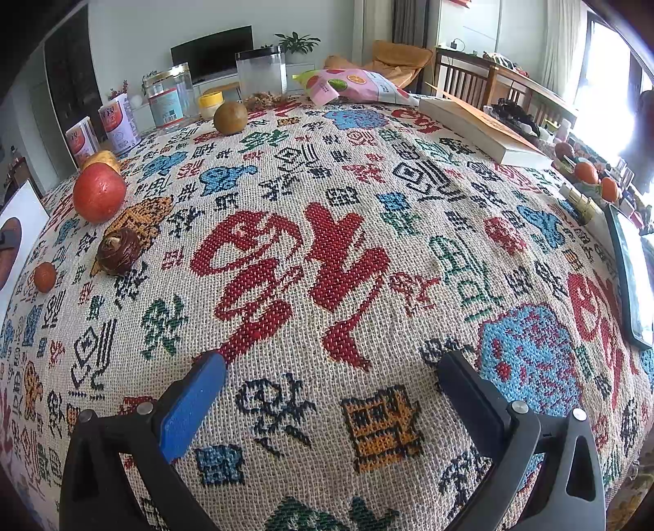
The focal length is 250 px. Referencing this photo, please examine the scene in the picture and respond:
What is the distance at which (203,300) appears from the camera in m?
0.13

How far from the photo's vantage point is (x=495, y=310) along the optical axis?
0.404 feet

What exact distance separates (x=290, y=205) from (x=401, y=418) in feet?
0.50

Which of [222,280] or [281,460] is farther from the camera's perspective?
[222,280]

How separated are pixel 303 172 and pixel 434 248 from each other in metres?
0.12

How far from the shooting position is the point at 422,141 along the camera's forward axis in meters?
0.25

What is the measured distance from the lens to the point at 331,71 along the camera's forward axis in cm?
32.5

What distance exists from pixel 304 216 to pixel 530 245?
180mm

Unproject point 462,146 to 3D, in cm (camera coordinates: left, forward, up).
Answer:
(-16.8, 25.5, 17.1)

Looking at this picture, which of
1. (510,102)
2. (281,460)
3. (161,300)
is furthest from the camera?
(510,102)

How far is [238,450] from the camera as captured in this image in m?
0.09

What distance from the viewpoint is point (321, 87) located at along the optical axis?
0.30 metres

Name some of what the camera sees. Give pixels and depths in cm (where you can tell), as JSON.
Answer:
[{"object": "bulb", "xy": [119, 250], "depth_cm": 13.3}, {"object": "apple", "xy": [99, 192]}, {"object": "snack bag", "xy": [352, 86], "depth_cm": 31.2}, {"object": "book", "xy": [482, 127], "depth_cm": 24.5}, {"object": "dark tablet", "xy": [630, 278]}]

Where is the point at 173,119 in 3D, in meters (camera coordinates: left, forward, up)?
(0.278, 0.311, 0.288)

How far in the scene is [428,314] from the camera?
12.3 centimetres

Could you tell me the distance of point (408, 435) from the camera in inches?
3.51

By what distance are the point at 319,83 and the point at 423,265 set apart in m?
0.35
